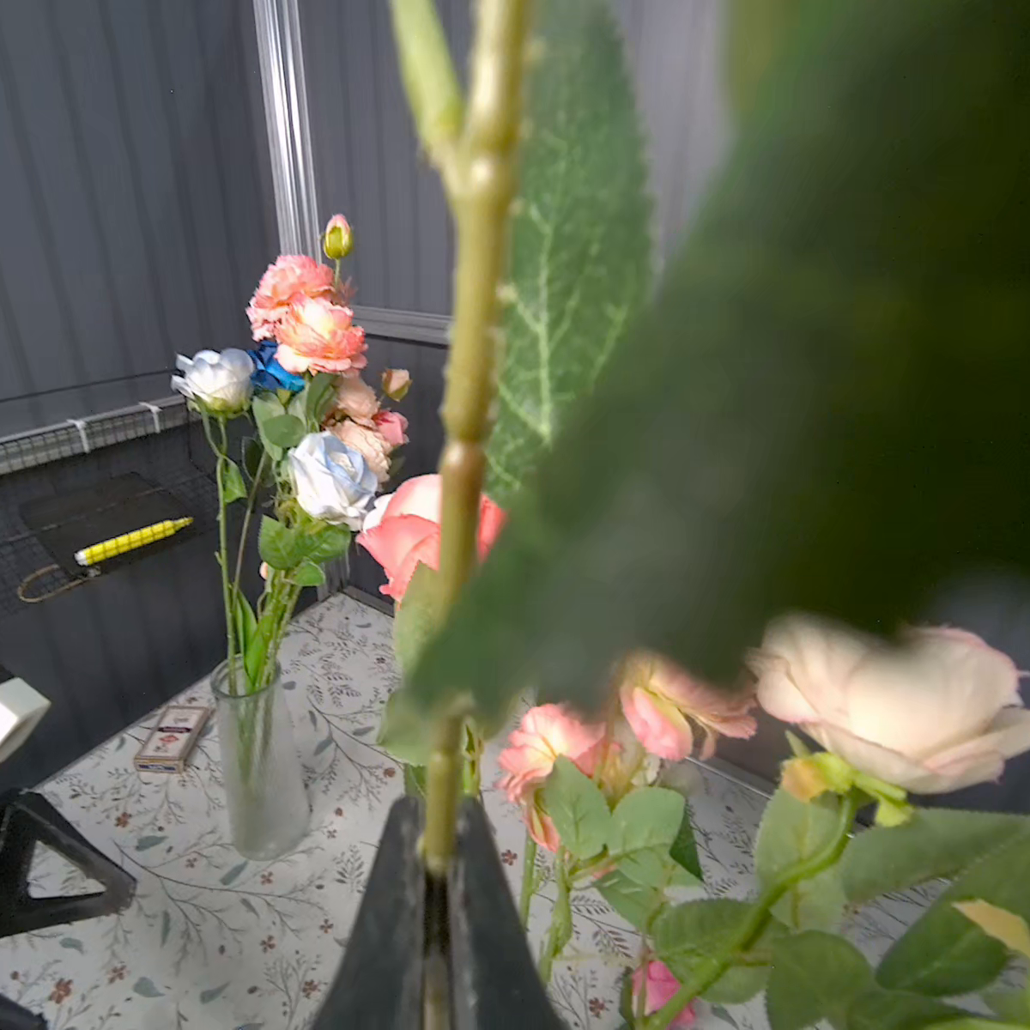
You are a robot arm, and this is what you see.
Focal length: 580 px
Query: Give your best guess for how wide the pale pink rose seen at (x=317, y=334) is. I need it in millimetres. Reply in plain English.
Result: To fit around the pale pink rose seen at (x=317, y=334), the fingers should spread 70 millimetres.
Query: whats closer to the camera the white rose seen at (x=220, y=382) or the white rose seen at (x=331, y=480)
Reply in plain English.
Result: In this photo, of the white rose seen at (x=220, y=382) and the white rose seen at (x=331, y=480), the one closer to the camera is the white rose seen at (x=331, y=480).
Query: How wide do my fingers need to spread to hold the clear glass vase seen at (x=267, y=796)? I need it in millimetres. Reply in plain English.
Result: For the clear glass vase seen at (x=267, y=796), the width is 72 millimetres.
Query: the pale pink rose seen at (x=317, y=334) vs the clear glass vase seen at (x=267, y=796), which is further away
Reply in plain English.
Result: Between the pale pink rose seen at (x=317, y=334) and the clear glass vase seen at (x=267, y=796), the one lying at greater depth is the clear glass vase.
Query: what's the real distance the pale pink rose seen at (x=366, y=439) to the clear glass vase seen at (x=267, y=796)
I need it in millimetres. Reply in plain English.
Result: distance from the pale pink rose seen at (x=366, y=439) to the clear glass vase seen at (x=267, y=796) is roughly 355 millimetres
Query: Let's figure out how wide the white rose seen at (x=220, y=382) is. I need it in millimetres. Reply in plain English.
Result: The physical width of the white rose seen at (x=220, y=382) comes out to 75 millimetres.
